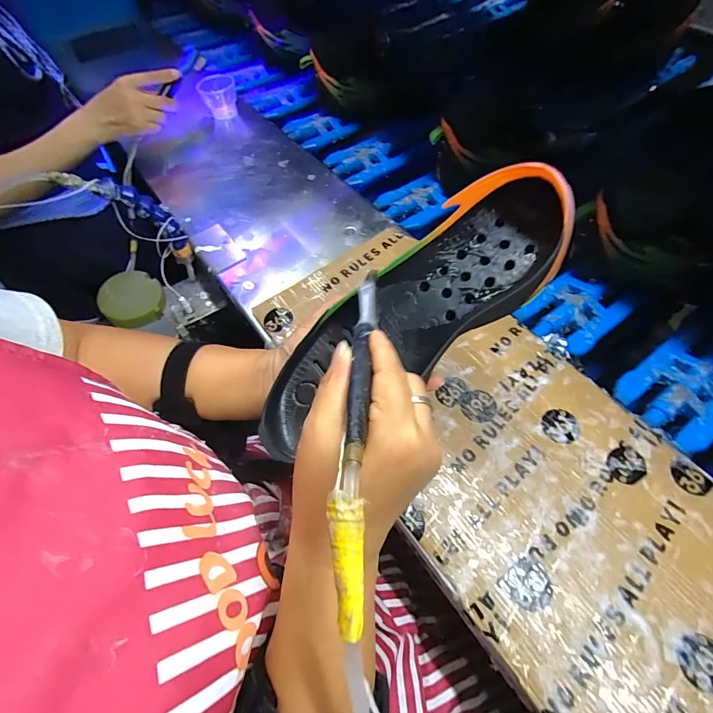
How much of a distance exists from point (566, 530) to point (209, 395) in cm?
31.5

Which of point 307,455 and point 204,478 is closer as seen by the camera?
point 307,455

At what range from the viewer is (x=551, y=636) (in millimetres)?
291

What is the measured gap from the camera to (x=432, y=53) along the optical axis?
89.8 cm

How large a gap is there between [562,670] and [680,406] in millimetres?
284

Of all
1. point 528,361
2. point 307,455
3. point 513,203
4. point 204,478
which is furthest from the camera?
point 528,361

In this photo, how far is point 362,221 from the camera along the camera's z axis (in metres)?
0.547

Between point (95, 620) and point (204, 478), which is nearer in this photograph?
point (95, 620)

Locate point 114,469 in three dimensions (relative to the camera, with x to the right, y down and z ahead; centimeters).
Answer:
(-11.4, 5.3, 18.7)

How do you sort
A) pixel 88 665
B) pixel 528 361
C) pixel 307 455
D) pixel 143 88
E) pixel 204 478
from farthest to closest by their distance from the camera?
pixel 143 88 → pixel 528 361 → pixel 204 478 → pixel 307 455 → pixel 88 665

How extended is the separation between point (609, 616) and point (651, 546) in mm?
67

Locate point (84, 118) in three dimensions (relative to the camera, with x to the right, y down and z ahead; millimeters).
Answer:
(-396, -347, 576)

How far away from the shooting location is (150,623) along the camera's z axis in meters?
0.158

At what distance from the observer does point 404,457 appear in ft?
0.594

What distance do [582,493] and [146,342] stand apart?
1.318ft

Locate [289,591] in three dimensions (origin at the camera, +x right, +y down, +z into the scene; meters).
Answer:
(-0.032, 0.113, 0.191)

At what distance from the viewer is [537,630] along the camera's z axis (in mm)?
293

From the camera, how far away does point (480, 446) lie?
0.368m

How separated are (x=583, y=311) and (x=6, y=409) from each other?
54.1 centimetres

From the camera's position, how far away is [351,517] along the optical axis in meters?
0.153

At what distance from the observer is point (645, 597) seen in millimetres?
299

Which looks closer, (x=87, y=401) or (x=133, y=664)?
(x=133, y=664)

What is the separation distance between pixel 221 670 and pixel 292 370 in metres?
0.183
